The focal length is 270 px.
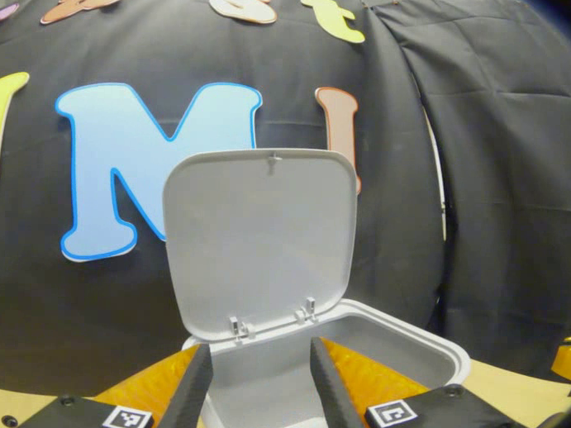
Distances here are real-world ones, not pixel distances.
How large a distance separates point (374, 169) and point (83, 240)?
548 mm

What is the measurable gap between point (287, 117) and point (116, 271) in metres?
0.395

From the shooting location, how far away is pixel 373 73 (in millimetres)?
499

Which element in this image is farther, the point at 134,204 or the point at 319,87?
the point at 319,87

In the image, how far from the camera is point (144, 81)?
349 millimetres

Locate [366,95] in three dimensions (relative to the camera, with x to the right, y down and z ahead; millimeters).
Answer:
(186, -299, 518)

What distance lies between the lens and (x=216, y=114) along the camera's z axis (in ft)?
1.278

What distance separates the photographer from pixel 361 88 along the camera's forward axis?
20.17 inches

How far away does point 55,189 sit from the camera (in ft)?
0.951

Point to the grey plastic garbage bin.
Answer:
(306, 389)

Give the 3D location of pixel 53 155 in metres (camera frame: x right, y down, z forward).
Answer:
(-0.355, -0.114, 0.286)

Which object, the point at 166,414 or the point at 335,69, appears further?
the point at 335,69

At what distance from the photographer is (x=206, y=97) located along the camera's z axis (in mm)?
383

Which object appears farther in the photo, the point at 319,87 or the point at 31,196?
the point at 319,87

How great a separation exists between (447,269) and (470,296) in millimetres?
98

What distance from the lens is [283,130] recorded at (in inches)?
16.93

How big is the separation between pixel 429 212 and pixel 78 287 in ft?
2.342

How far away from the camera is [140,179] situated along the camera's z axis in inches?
13.66
